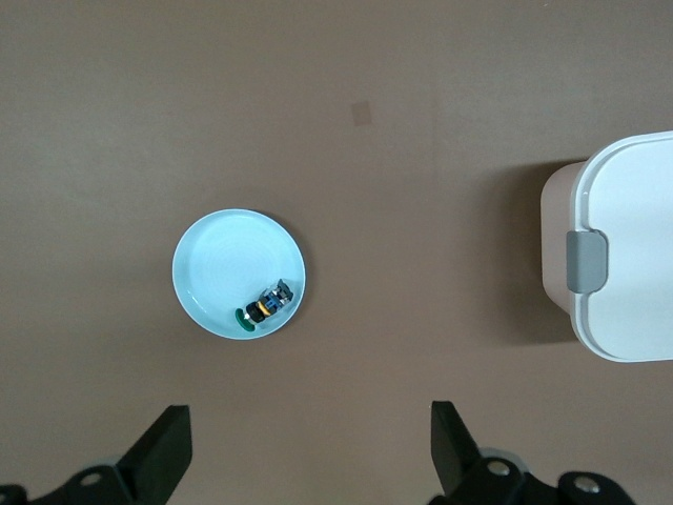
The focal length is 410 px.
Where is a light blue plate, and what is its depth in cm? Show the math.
Position in the image: (235, 253)
Edge pixels: (172, 274), (305, 274)
Size in pixels = 305 - 172 = 133 px
Actual size ≈ 18.2 cm
Depth = focal length × actual size / size in pixels = 410 × 18.2 / 133 = 56.1 cm
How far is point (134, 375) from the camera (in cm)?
61.3
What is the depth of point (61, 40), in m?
0.533
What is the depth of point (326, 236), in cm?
56.9
